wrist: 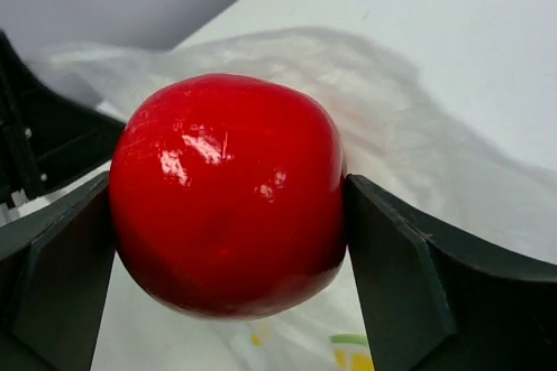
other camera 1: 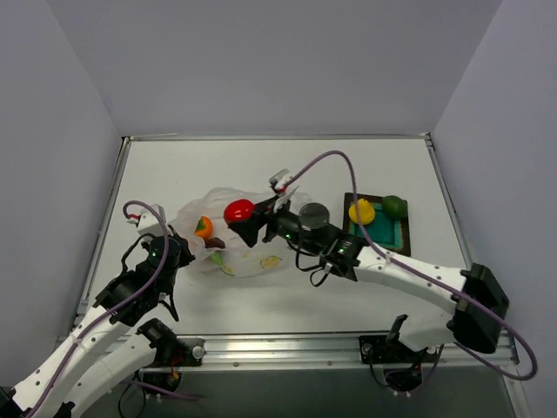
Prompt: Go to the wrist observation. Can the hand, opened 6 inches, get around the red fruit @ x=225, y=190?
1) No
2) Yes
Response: 2

